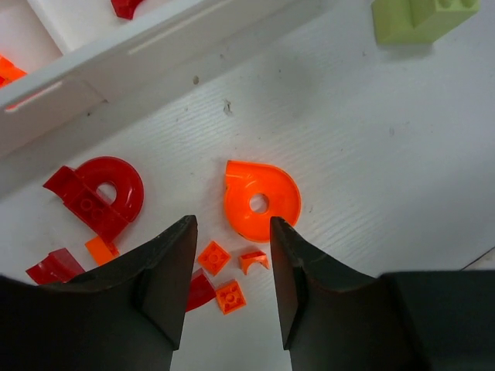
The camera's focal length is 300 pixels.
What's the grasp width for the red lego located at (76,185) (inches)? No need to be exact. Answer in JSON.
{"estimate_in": 2}

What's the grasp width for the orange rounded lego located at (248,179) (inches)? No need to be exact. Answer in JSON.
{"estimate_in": 2}

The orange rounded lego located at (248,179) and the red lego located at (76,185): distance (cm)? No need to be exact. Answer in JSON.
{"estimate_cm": 10}

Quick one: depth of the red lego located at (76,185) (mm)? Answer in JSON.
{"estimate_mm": 169}

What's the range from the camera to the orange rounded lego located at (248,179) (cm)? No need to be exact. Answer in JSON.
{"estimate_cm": 18}

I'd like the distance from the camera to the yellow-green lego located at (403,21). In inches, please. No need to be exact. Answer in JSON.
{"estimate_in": 8}

